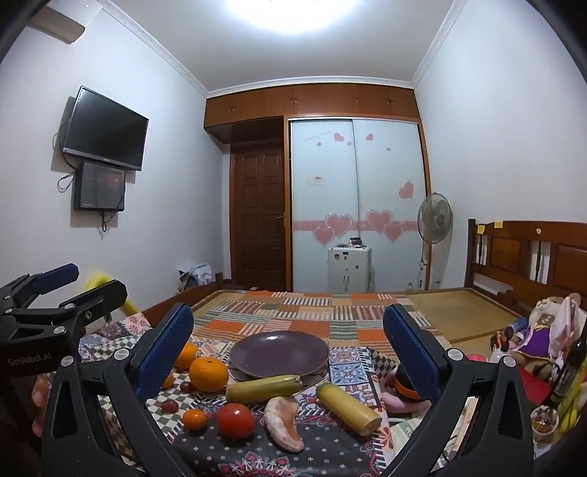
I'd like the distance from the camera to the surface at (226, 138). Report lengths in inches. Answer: 109.8in
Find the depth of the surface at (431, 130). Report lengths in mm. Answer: 1781mm
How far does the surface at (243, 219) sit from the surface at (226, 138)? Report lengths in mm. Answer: 1161mm
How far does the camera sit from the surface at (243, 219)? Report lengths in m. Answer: 3.042m
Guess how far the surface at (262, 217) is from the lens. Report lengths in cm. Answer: 299.1cm
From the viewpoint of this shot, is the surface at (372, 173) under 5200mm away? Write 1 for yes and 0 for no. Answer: 1
